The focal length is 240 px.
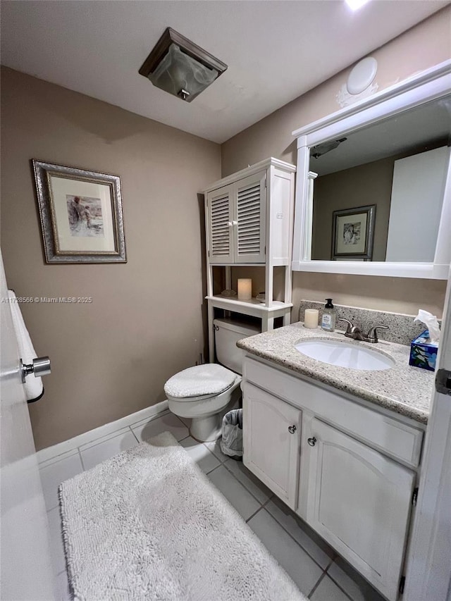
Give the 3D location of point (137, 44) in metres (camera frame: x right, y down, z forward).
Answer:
(-0.39, -1.14, 1.07)

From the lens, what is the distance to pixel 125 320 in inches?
66.7

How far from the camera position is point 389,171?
1111mm

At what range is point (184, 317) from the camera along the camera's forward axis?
77.9 inches

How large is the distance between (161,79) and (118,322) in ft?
4.62

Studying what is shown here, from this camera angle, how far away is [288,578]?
0.94 metres

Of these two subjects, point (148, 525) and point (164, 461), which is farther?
point (164, 461)

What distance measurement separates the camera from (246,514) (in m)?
1.17

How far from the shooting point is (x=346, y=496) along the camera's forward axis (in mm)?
861

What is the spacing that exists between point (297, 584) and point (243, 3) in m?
2.22

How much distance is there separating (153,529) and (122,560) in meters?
0.15

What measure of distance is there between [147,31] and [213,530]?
7.21ft

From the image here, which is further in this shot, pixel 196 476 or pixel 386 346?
pixel 196 476

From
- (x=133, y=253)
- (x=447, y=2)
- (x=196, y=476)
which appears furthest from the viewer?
(x=133, y=253)

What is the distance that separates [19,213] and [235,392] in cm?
160

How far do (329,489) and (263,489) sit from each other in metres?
0.53

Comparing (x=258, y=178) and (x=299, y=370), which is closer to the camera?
(x=299, y=370)

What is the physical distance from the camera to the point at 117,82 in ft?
4.28

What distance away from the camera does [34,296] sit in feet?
4.46

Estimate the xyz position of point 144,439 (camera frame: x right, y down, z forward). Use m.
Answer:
(-0.56, 0.96, 1.67)

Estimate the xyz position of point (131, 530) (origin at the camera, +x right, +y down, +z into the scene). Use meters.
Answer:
(-0.43, 1.06, 1.11)

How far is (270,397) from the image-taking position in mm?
1094

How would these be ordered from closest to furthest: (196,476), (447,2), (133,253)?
(447,2)
(196,476)
(133,253)
